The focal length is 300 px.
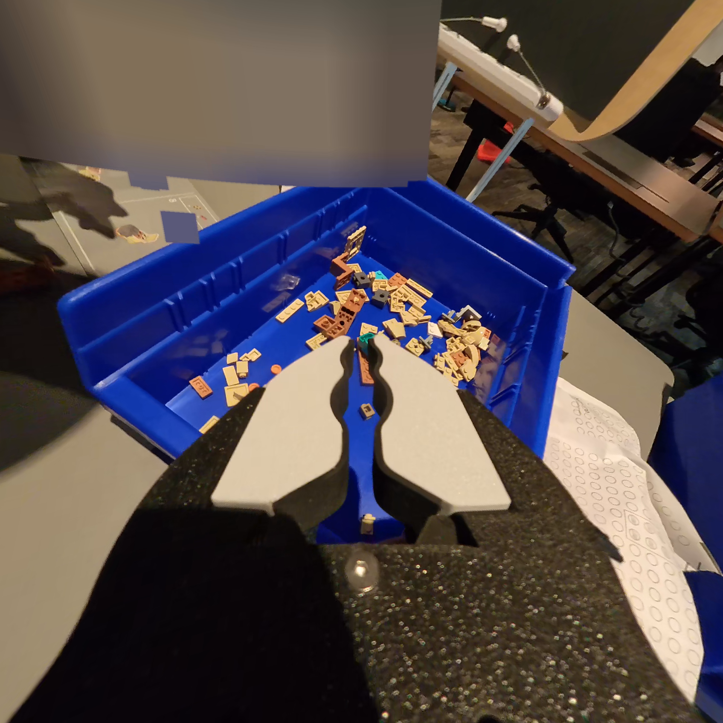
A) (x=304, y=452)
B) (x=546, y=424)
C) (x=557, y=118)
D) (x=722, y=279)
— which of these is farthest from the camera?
(x=722, y=279)

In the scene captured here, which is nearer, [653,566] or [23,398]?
[653,566]

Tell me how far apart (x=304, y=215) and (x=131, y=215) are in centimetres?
18.4

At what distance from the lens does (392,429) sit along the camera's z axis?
8.1cm

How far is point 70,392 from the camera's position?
0.654 ft

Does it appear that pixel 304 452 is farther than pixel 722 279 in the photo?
No

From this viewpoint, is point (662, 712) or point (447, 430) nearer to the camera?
point (662, 712)

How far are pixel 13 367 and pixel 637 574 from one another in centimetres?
39.5

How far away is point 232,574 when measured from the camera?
49 mm

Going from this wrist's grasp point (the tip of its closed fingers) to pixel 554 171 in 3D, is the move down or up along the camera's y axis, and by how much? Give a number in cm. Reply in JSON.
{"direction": "up", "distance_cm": 83.9}

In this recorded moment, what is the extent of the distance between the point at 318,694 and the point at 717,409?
0.44 m

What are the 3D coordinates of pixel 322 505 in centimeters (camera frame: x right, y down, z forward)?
(-0.9, 3.4, 7.1)

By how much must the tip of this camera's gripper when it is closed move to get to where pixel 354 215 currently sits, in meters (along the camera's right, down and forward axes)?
(-0.007, -0.137, 0.161)

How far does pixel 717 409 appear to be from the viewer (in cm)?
29.7

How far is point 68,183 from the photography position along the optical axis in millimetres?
288

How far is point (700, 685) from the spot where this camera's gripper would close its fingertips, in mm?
296

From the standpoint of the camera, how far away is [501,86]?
354 millimetres

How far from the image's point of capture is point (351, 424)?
0.776 ft

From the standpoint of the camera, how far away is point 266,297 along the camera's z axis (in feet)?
0.81

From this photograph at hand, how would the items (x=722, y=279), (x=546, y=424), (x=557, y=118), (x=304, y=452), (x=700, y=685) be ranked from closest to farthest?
(x=304, y=452) < (x=546, y=424) < (x=700, y=685) < (x=557, y=118) < (x=722, y=279)

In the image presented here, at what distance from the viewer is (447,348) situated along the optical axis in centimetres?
30.8

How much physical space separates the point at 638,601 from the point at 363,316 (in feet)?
0.87

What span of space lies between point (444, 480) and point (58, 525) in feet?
0.70

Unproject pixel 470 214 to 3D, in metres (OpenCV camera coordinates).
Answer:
(0.102, -0.137, 0.282)

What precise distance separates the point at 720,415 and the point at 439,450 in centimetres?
39.2

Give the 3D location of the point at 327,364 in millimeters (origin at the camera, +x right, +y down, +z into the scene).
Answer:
(-12, 1, 106)

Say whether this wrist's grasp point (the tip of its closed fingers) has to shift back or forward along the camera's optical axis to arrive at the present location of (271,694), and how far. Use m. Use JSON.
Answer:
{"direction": "back", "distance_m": 0.106}
